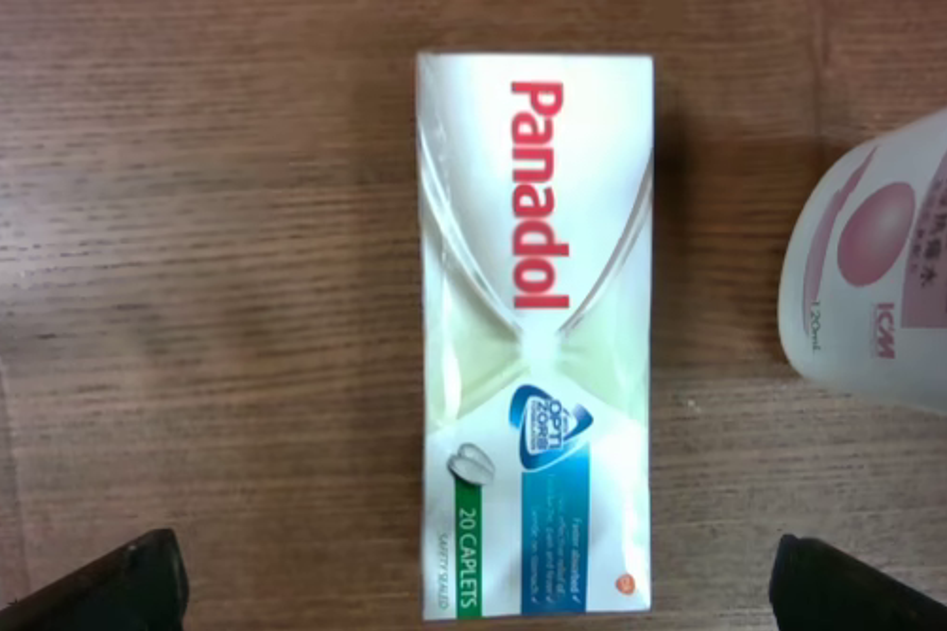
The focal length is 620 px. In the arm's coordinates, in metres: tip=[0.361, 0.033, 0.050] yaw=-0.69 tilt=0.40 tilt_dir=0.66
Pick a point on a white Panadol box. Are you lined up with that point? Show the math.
White Panadol box: at (532, 121)
Where the gripper would land: (480, 497)
Gap right in the picture: about 0.010 m
Gap up in the picture: about 0.080 m
Picture right, in the arm's axes = (cos(yaw), sin(yaw)) = (cos(-0.69), sin(-0.69)) = (0.771, -0.637)
Picture up, in the arm's axes = (-sin(yaw), cos(yaw)) = (0.637, 0.771)
Move = gap right * picture right + gap up * picture up = 0.010 * (0.771, -0.637) + 0.080 * (0.637, 0.771) = (0.059, 0.055) m
Goal = tip + move = (0.361, 0.033) + (0.059, 0.055) = (0.420, 0.088) m
Distance to move = sqrt(0.059^2 + 0.055^2) = 0.081 m
Lined up (within 0.02 m)? 0.081 >= 0.02, so no
